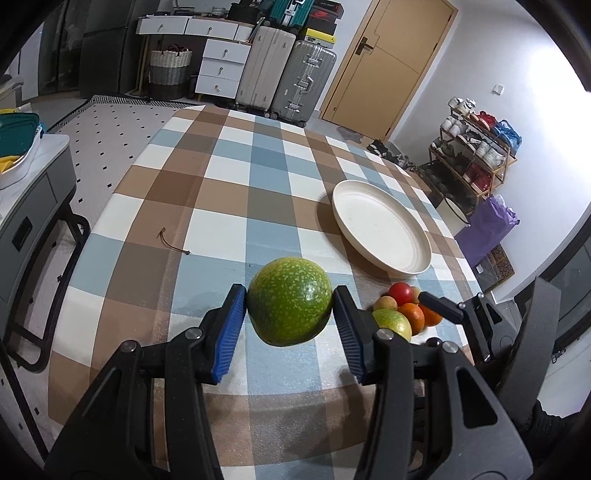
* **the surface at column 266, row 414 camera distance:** 5.3 in
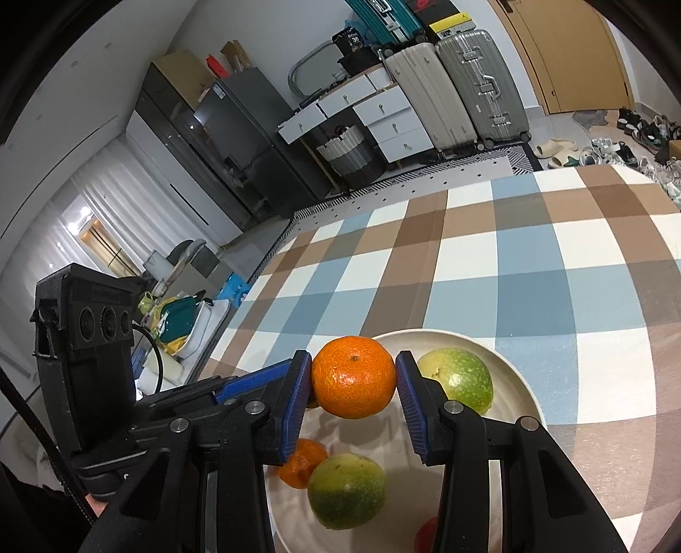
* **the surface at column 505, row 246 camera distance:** 8.8 in
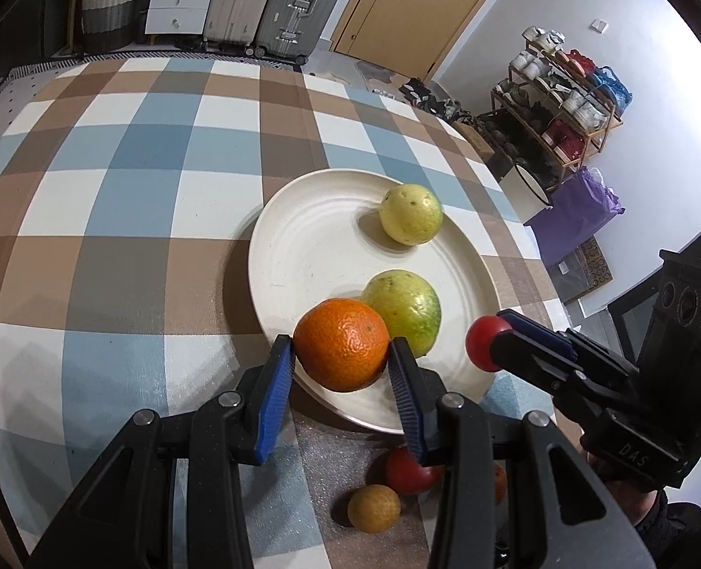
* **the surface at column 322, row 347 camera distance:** 4.2 in
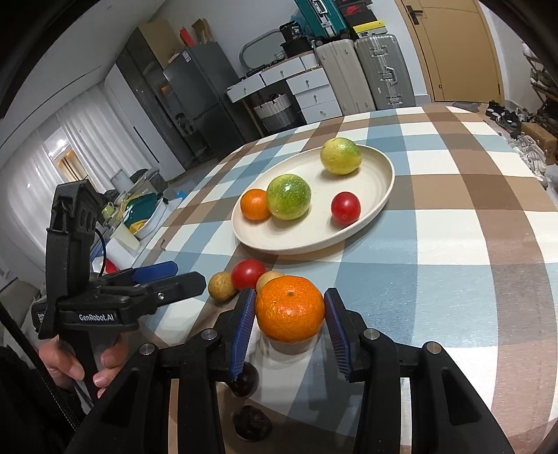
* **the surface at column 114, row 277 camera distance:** 6.3 in
